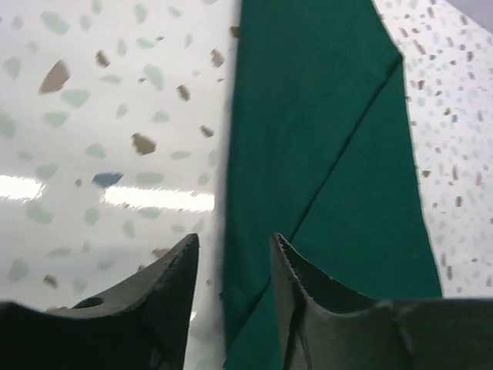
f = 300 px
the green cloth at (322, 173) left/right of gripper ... Right
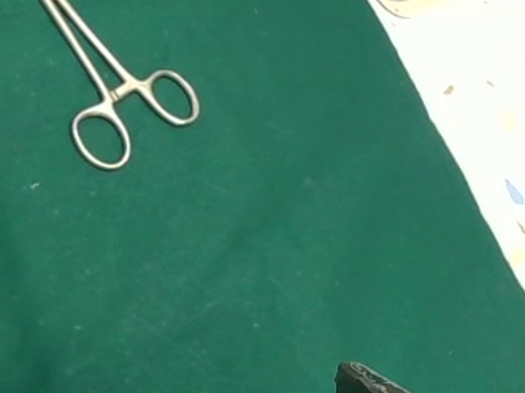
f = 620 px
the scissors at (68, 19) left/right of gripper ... Left
